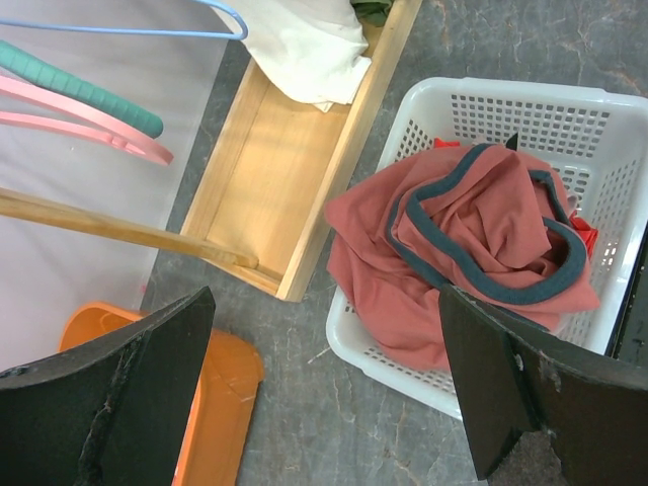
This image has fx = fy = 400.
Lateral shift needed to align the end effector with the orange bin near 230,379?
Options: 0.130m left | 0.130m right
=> 0.130m left
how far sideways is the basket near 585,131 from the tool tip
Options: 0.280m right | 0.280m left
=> 0.280m right
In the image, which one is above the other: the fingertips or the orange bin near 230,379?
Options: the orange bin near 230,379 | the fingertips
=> the fingertips
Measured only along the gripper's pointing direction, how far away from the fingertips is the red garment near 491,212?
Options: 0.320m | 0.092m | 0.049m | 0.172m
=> 0.172m
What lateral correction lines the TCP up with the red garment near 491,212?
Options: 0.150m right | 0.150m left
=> 0.150m right
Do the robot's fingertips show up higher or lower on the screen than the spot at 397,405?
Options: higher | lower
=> higher
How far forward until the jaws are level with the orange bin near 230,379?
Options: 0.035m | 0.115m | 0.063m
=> 0.115m
